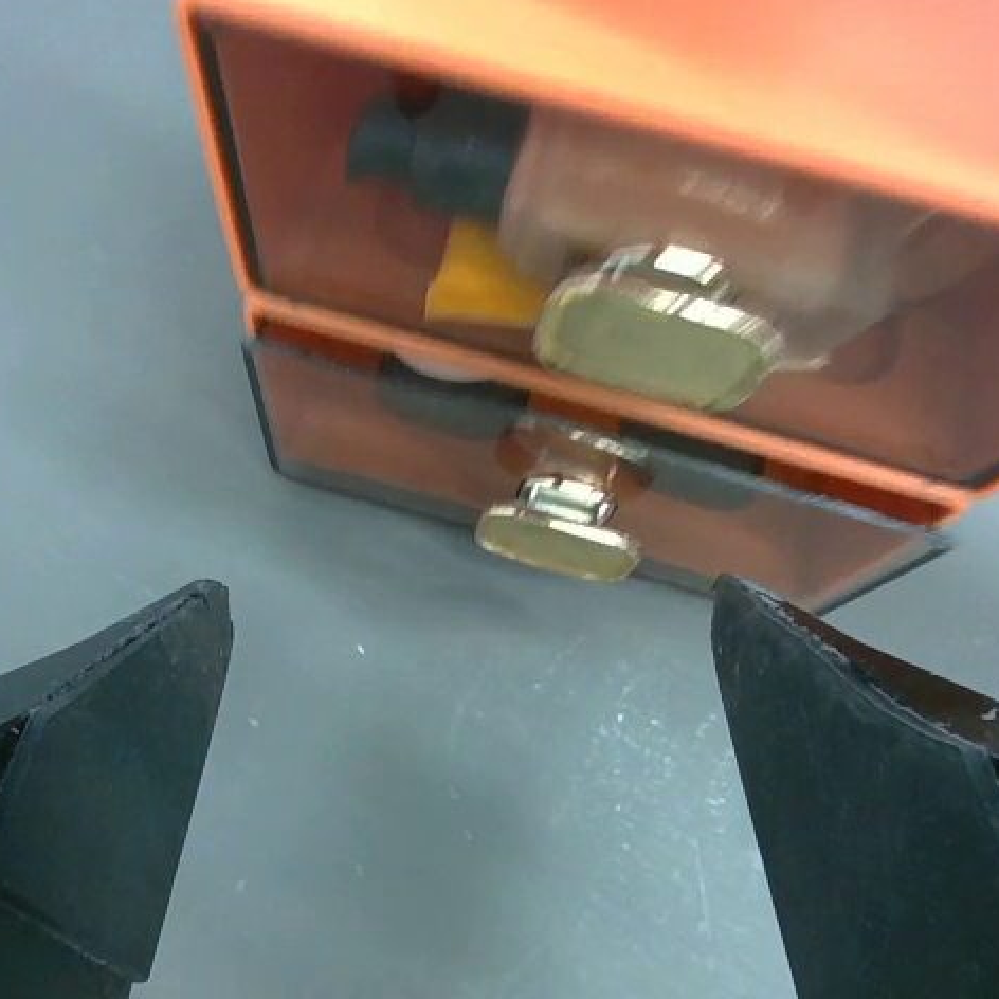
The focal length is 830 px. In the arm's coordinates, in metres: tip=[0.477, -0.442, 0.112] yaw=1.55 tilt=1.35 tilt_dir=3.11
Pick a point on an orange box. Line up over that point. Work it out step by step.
Orange box: at (966, 104)
Going straight down, the gripper lands at: (444, 705)
Error right in the picture ~ 0.071 m
Error up in the picture ~ 0.058 m
Picture right, in the arm's axes = (cos(yaw), sin(yaw)) = (cos(1.55), sin(1.55)) = (0.021, 1.000)
Picture up, in the arm's axes = (-sin(yaw), cos(yaw)) = (-1.000, 0.021)
Move = error right * picture right + error up * picture up = 0.071 * (0.021, 1.000) + 0.058 * (-1.000, 0.021) = (-0.057, 0.072) m
New position = tip + move = (0.477, -0.442) + (-0.057, 0.072) = (0.420, -0.370) m
Distance to move = sqrt((-0.057)**2 + 0.072**2) = 0.092 m
Lined up before moving (within 0.02 m)? 0.092 >= 0.02, so no
